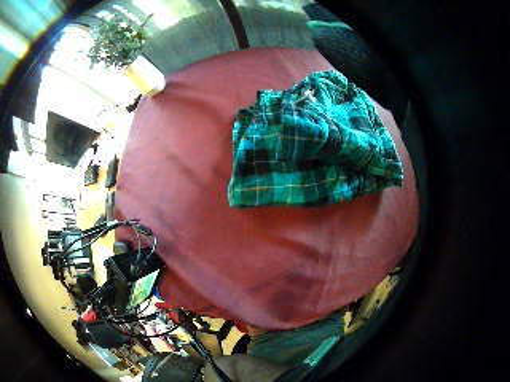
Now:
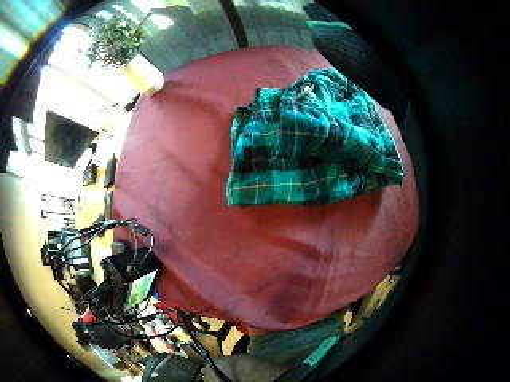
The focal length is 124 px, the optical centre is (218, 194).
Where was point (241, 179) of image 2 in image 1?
[242, 180]
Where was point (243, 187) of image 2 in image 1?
[244, 188]
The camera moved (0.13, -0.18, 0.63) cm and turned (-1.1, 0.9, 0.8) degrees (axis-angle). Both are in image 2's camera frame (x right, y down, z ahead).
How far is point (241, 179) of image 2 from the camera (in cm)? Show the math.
In image 1: (242, 180)
Lens distortion: small
Corrected for the turn = (242, 180) rotated by (1.1, -0.9, -0.8) degrees = (240, 177)
Shift in y = 177 - 179 = -2 px, too small to triangulate
Depth ≈ 15.3 cm
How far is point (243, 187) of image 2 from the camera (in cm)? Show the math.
In image 1: (244, 188)
Lens distortion: small
Corrected for the turn = (244, 188) rotated by (1.1, -0.9, -0.8) degrees = (242, 185)
Shift in y = 185 - 187 = -2 px, too small to triangulate
Depth ≈ 15.1 cm
